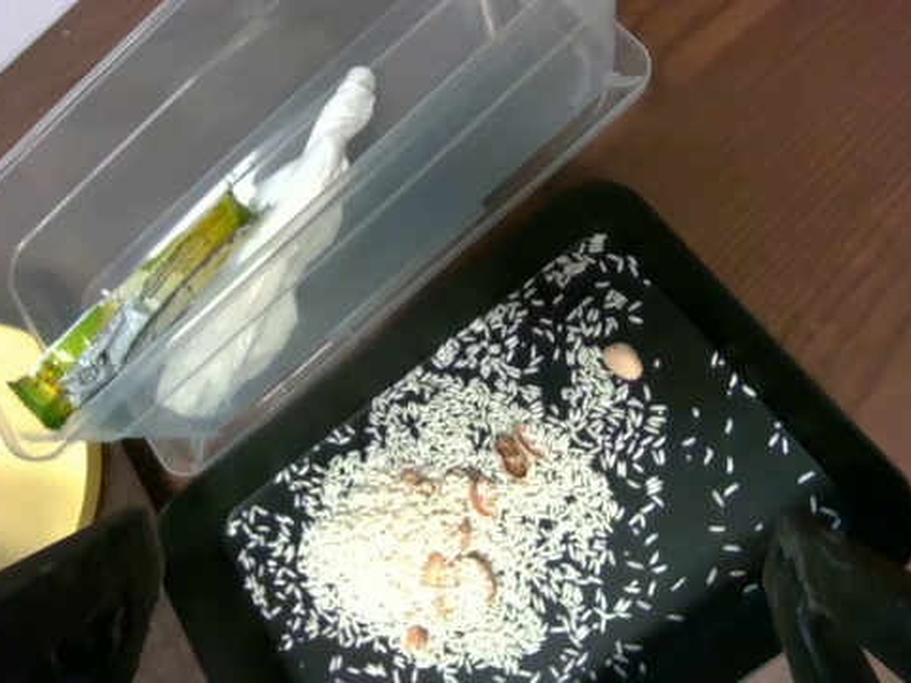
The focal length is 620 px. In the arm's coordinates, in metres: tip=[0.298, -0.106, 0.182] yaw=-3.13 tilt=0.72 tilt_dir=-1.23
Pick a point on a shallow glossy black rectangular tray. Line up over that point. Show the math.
Shallow glossy black rectangular tray: at (712, 647)
Going straight down, the gripper lands at: (572, 518)
Offset right in the picture ≈ 0.053 m
Offset up in the picture ≈ -0.050 m
Picture right, in the arm's axes = (cos(yaw), sin(yaw)) = (cos(-3.13), sin(-3.13)) = (-1.000, -0.012)
Picture up, in the arm's axes = (-sin(yaw), cos(yaw)) = (0.012, -1.000)
Move = offset right * picture right + offset up * picture up = 0.053 * (-1.000, -0.012) + (-0.050) * (0.012, -1.000) = (-0.054, 0.049) m
Target = tip + move = (0.298, -0.106) + (-0.054, 0.049) = (0.244, -0.057) m
Length of the move = sqrt((-0.054)^2 + 0.049^2) = 0.073 m
Lined up already (within 0.02 m)? 0.073 >= 0.02, so no
